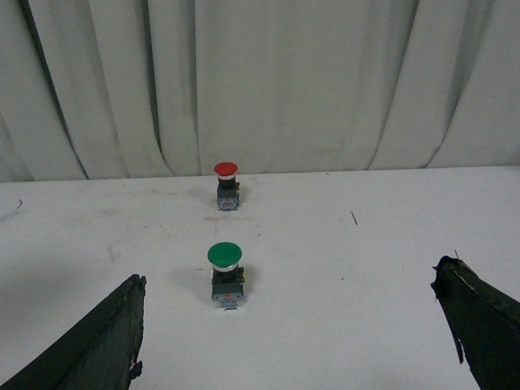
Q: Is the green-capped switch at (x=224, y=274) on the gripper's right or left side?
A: left
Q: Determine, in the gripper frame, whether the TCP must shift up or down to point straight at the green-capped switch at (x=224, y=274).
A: down
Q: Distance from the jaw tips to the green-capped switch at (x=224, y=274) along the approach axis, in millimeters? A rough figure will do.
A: 216mm
